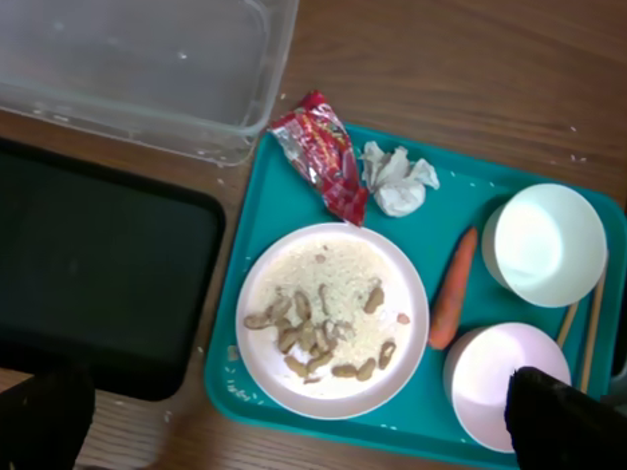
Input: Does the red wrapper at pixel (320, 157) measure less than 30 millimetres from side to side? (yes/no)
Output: No
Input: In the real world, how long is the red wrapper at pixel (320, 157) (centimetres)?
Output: Around 11.6 centimetres long.
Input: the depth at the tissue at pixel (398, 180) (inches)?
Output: About 16.6 inches.
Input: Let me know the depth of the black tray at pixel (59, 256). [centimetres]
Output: It's roughly 40.6 centimetres from the lens.
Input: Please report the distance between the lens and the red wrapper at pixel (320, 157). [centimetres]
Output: Around 41.8 centimetres.
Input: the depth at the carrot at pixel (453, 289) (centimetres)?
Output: That's 42.9 centimetres.
